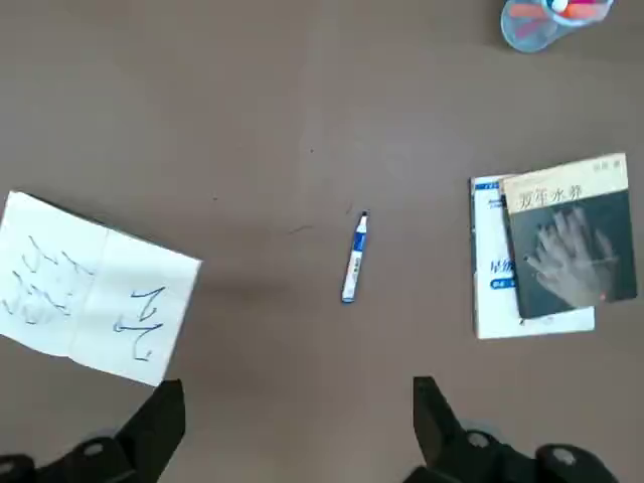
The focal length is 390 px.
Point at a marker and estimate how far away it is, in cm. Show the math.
Position in the image: (360, 231)
Endpoints: (347, 302), (364, 212)
Span in pixels = √((364 − 347)² + (302 − 212)²) = 92 px
True span ≈ 13.4 cm
Distance = focal length × true span / span in pixels = 390 × 13.4 / 92 = 56.8 cm
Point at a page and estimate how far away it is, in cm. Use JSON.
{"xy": [50, 249], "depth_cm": 56.4}
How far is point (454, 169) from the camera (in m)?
0.56
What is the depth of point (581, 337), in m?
0.59
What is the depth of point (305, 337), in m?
0.59
